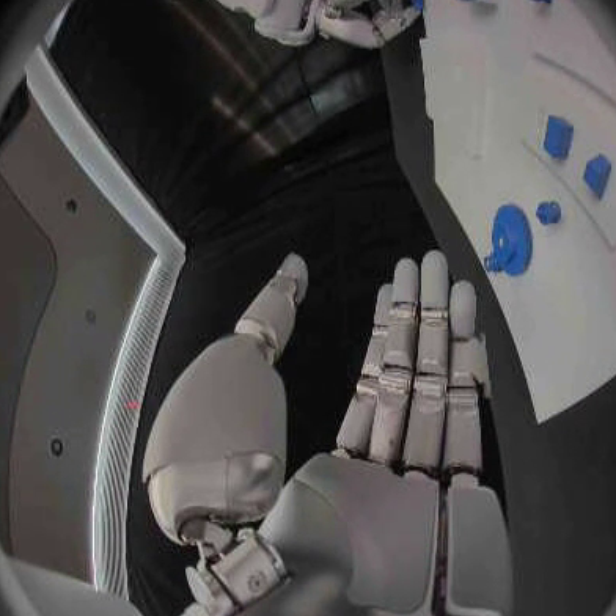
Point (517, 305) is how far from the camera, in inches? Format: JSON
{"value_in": 6.2}
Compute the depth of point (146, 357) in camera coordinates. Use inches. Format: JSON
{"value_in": 47.5}
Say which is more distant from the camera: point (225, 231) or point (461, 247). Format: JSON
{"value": "point (225, 231)"}
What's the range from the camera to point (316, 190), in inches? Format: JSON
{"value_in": 45.3}
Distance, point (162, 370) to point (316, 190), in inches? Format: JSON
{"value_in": 49.7}
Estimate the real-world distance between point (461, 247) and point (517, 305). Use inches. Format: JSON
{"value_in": 6.5}
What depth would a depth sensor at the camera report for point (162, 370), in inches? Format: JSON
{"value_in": 45.3}
